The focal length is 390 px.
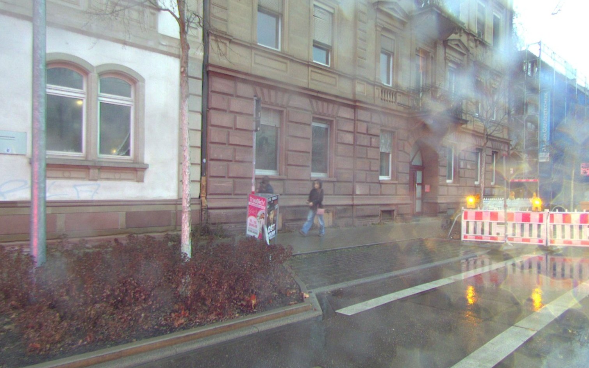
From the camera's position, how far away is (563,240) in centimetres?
1096

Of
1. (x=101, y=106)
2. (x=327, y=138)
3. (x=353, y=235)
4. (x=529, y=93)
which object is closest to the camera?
(x=101, y=106)

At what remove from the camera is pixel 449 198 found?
18.7 m

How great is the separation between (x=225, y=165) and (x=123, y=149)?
8.65ft

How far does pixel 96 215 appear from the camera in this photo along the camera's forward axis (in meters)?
8.20

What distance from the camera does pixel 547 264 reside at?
11.0m

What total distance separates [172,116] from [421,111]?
10256 millimetres

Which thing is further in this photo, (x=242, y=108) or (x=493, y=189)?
(x=493, y=189)

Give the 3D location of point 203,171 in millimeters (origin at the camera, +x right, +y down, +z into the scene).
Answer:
(-2348, -298, 9895)

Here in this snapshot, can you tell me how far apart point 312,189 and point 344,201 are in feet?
9.28

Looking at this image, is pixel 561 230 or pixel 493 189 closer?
pixel 561 230

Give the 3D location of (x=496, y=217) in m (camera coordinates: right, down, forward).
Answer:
(5.86, 0.93, 11.57)

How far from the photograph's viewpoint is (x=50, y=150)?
7855mm

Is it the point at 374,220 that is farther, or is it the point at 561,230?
the point at 374,220

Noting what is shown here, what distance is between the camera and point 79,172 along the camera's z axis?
26.4 feet

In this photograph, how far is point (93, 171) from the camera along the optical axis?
819 cm

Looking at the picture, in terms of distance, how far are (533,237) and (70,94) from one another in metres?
12.3

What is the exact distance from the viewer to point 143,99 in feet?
29.3

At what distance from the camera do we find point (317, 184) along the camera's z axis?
433 inches

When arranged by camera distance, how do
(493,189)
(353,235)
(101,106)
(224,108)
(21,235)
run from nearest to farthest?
(21,235), (101,106), (224,108), (353,235), (493,189)

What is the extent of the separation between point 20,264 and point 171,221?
4619 mm

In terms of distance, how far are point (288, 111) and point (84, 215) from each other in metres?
6.40

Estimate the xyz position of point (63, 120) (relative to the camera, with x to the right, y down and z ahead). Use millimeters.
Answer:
(-4873, -1302, 7999)
